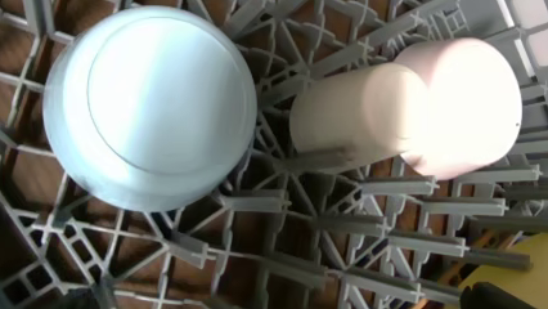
[request] If I'm looking through this camera, how far away is the spot at pixel [531, 143]?
[reply] 38.7 cm
[request] How far from the camera would you say the spot at pixel [120, 130] is?
[reply] 19.9 cm
[request] Range to the spot at pixel [233, 65]?
[reply] 22.6 cm
[request] Okay, the spot at pixel [152, 88] versus the spot at pixel [50, 165]: which one's closer to the camera?
[reply] The spot at pixel [152, 88]
[request] Depth order question: does the spot at pixel [391, 25] come after the spot at pixel [148, 233] going away from the camera?
[reply] Yes
[request] Length of the straight line joining the spot at pixel [391, 25] and the spot at pixel [120, 130]?
[reply] 23.4 cm
